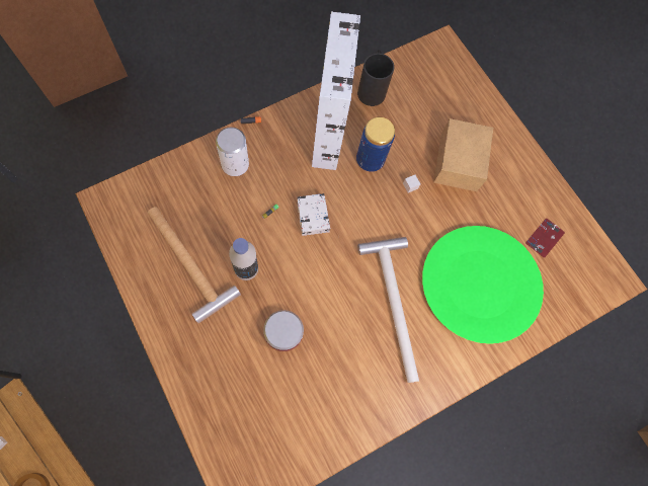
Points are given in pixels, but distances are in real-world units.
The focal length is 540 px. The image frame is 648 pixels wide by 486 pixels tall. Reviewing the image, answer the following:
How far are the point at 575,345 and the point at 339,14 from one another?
162.9 cm

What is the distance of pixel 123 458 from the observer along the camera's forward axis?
185.9 centimetres

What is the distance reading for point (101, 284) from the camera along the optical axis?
2045 mm

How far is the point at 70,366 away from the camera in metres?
1.942

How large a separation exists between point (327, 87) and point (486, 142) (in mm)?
449

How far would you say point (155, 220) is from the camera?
119.8cm

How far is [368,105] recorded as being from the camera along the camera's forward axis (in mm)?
1356

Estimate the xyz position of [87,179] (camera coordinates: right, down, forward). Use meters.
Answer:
(-0.981, -0.263, 2.175)

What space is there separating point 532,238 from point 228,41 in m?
1.741

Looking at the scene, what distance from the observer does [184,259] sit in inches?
46.16

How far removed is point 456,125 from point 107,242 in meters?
0.850

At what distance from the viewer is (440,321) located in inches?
46.46

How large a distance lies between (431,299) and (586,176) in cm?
149.6

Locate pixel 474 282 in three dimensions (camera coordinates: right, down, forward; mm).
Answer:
(337, 90, 1226)

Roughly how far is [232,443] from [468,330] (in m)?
0.554

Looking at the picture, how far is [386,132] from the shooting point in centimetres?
117.3

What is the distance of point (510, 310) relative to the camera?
1.210 m

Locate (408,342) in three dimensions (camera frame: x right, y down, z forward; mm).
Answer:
(179, 212, 1153)
